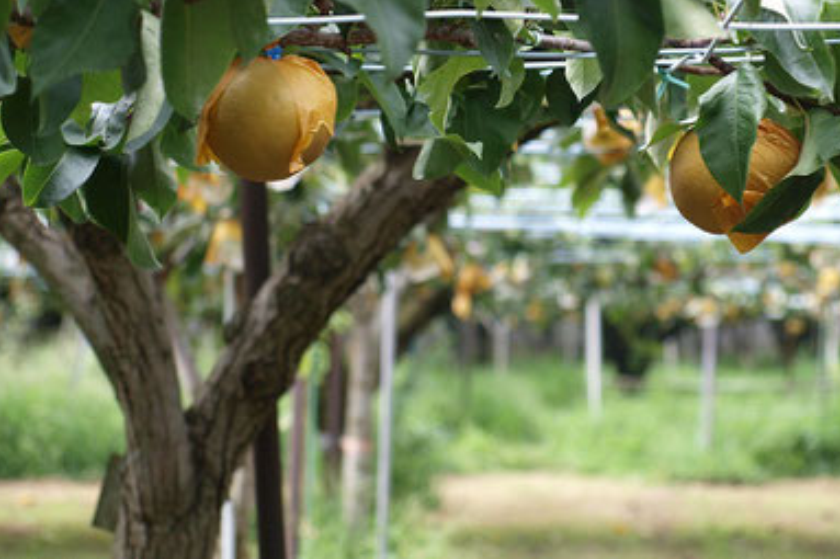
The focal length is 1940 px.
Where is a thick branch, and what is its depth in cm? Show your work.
Position in the image: (310, 299)
Opposite edges: (200, 439), (415, 154)
Size in the image = sqrt((415 - 200)^2 + (439 - 154)^2) = 357 px
Real size: about 60.0 cm
Depth = focal length * real size / size in the image = 1940 * 60.0 / 357 = 326.1 cm
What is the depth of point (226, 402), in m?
3.268
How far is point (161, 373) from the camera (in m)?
3.238
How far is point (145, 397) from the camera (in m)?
3.225
